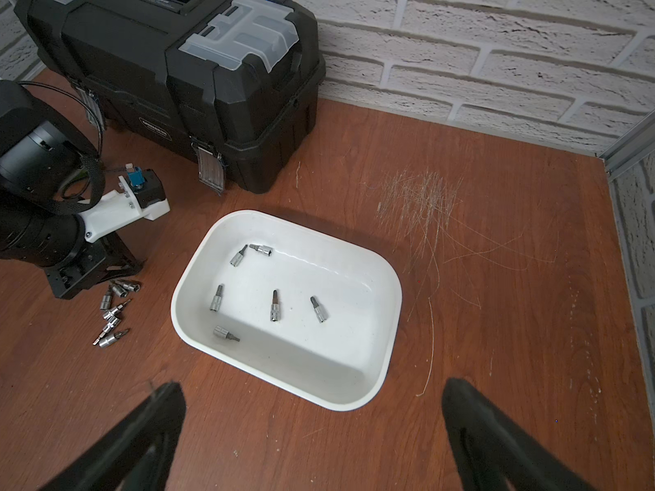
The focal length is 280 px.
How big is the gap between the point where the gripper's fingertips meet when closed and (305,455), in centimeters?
26.7

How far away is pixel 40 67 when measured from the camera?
0.588 metres

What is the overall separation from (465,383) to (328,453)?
0.275 metres

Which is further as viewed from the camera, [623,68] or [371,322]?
[623,68]

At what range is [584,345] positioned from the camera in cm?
36.4

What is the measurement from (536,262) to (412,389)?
25.2 centimetres

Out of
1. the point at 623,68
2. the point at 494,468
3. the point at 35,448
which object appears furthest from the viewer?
the point at 623,68

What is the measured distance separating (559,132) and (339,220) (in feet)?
1.410

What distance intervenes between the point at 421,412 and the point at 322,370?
0.122m

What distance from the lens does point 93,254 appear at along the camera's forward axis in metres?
0.289

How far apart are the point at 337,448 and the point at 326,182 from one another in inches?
13.38

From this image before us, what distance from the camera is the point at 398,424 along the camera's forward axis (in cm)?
31.9

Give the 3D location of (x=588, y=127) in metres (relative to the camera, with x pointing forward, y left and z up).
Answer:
(0.486, -0.441, 0.188)

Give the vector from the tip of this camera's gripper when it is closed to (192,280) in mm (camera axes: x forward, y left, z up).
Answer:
(230, 161, 11)

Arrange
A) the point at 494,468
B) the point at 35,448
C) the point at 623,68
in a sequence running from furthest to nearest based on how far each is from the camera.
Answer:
the point at 623,68 > the point at 35,448 > the point at 494,468

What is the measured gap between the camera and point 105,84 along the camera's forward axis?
371 mm

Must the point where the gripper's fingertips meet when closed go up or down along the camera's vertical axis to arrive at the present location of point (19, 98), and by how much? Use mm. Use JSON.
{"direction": "up", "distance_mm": 156}

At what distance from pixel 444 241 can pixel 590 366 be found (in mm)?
215

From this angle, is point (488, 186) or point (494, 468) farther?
point (488, 186)

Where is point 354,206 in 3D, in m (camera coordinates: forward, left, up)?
(0.436, -0.041, 0.059)

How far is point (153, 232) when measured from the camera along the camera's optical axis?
1.313 feet

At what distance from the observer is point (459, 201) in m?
0.446

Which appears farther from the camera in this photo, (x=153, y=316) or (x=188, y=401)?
(x=153, y=316)

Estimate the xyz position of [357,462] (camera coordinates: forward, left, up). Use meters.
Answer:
(0.304, -0.032, -0.220)

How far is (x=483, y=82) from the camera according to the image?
47.1 centimetres

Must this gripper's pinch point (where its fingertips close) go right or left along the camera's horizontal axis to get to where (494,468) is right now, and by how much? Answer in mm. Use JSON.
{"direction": "right", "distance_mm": 53}

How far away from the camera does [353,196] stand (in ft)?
1.458
